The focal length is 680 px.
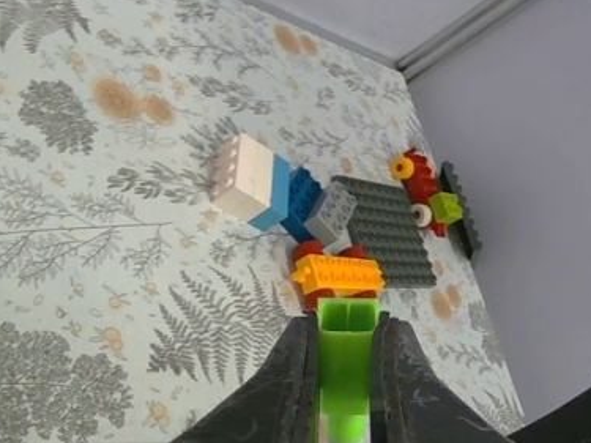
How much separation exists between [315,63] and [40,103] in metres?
0.39

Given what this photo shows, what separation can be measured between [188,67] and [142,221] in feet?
0.62

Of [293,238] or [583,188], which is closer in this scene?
[293,238]

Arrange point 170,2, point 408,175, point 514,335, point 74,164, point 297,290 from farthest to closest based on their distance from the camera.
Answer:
1. point 514,335
2. point 408,175
3. point 170,2
4. point 297,290
5. point 74,164

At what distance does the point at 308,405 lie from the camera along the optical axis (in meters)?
0.10

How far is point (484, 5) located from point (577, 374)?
20.45 inches

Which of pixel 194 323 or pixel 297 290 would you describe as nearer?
pixel 194 323

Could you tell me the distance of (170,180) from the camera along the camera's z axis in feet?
1.86

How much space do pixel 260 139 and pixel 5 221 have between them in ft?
0.94

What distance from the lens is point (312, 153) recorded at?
2.396 feet

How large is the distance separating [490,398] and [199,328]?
1.374 ft

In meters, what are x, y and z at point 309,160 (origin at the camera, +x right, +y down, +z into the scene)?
(0.016, -0.064, 0.723)

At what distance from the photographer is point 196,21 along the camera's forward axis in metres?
0.69

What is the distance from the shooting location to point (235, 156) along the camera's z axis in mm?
593

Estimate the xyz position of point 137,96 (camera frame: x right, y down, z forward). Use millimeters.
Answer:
(-129, -103, 584)

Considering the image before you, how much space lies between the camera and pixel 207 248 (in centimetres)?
56.1

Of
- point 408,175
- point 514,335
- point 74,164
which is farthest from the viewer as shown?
point 514,335

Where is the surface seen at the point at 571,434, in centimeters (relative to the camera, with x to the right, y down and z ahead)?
(7.6, 5.9, 17.8)

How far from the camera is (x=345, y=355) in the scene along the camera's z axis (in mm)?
125

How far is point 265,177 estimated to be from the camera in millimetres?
603

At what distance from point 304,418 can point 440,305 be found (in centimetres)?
71.7

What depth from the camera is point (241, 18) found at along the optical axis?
29.54 inches

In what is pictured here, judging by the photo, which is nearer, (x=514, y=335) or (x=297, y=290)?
(x=297, y=290)
